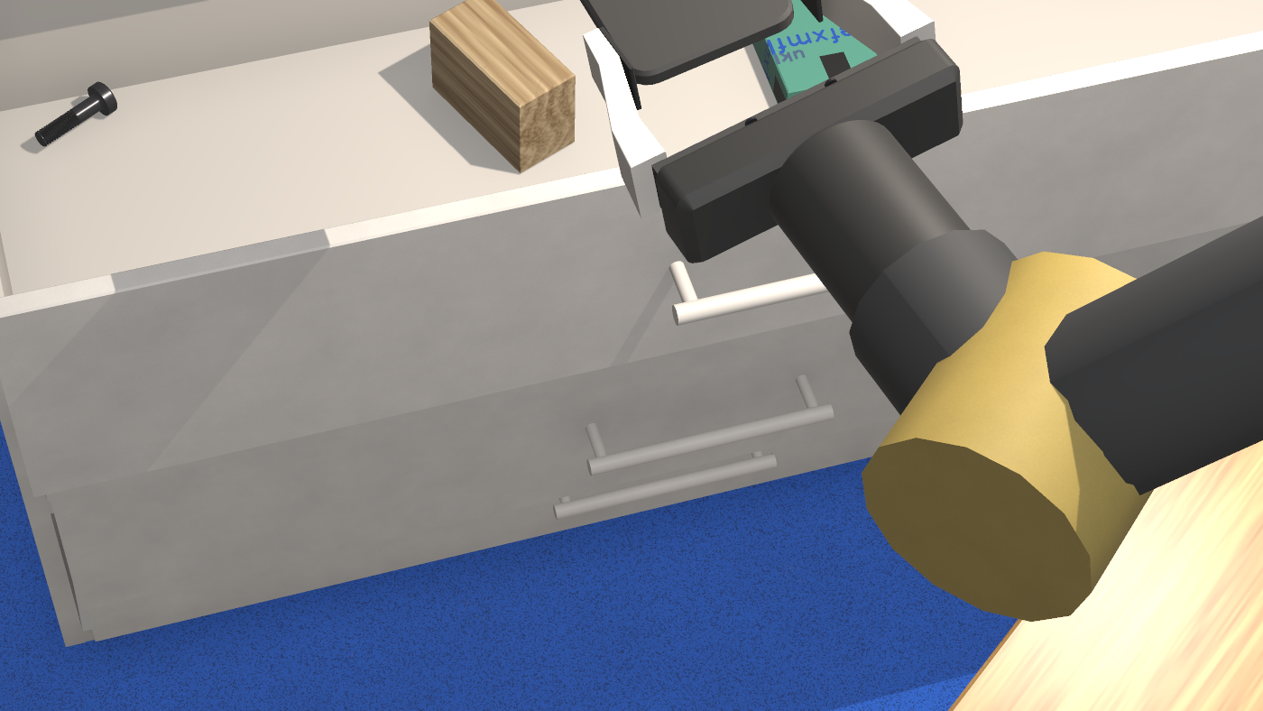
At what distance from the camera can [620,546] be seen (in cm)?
193.2

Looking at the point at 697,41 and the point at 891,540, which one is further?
the point at 697,41

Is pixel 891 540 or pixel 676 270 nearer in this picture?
pixel 891 540

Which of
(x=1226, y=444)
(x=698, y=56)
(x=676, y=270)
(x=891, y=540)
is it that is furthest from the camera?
(x=676, y=270)

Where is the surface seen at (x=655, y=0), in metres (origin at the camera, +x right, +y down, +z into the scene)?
(0.009, -0.139, 1.028)

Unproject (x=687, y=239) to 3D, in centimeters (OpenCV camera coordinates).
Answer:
(2.1, -4.3, 96.1)

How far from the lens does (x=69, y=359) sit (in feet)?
4.107

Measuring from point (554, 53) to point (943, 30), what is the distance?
230 millimetres

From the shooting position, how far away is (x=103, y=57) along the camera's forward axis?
4.837 ft

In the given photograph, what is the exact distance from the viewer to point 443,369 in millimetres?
1347

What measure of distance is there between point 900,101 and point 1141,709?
252 millimetres

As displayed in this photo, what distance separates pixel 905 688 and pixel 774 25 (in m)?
0.938

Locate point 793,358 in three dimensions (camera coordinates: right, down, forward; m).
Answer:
(0.104, 0.002, 1.688)

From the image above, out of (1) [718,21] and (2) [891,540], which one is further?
(1) [718,21]

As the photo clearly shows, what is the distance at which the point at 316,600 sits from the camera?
1.897m

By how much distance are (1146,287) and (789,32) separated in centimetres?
68.9

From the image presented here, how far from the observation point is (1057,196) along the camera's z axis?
1386 mm

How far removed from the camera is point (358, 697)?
6.070 ft

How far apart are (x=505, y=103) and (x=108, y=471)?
0.973 feet

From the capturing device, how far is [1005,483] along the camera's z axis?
0.831m

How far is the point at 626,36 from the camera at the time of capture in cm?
101.8

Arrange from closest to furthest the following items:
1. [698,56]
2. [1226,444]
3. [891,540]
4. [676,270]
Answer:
[1226,444] → [891,540] → [698,56] → [676,270]

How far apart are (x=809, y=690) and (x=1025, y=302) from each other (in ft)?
3.359
